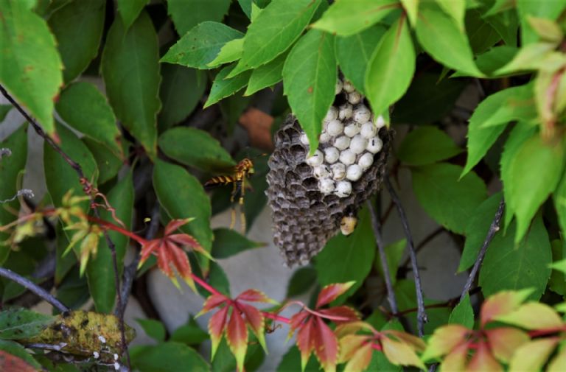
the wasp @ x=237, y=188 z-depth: 15.3 inches.
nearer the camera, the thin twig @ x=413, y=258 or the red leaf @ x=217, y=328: The red leaf.
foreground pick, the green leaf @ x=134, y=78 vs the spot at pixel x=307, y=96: The spot at pixel x=307, y=96.
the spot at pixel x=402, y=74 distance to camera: 9.7 inches.
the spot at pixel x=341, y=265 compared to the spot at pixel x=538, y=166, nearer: The spot at pixel x=538, y=166.
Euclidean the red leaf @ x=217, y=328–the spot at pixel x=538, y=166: 4.0 inches.
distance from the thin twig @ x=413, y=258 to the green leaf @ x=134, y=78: 4.7 inches.
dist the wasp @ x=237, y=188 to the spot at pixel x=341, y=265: 2.2 inches.
